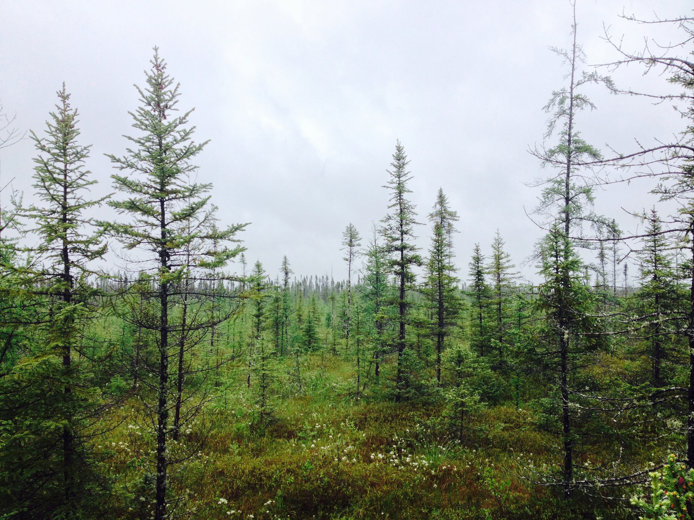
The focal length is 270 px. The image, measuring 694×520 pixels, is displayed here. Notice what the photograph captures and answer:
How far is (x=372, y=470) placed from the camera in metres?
8.80

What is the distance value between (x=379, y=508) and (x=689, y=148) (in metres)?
10.2

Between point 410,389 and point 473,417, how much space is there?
10.1 feet

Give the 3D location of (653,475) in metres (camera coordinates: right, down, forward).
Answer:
(4.21, 2.97, 3.70)

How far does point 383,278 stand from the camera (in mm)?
21359

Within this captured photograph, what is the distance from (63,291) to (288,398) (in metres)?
13.5

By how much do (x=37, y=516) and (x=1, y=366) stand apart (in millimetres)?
3401

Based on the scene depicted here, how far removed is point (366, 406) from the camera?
48.0 ft

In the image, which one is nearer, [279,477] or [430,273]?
[279,477]

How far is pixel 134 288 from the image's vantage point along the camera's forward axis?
22.7 feet

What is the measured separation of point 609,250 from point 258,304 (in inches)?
670

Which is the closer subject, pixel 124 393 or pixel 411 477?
pixel 411 477

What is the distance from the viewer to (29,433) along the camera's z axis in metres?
5.15

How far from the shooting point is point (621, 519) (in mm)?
6531

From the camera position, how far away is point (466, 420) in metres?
12.6

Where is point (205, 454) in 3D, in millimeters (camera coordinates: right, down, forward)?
(-5338, 7316, 10141)

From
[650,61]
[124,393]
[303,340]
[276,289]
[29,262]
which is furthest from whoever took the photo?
[303,340]

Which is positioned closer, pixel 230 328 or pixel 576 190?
pixel 576 190

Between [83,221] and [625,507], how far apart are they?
15933mm

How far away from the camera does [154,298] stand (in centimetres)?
728

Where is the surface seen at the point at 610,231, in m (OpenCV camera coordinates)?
(12.09, -1.33, 12.38)

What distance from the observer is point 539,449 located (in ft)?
34.4

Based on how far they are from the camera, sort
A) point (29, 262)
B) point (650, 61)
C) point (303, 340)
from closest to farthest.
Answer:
point (650, 61), point (29, 262), point (303, 340)
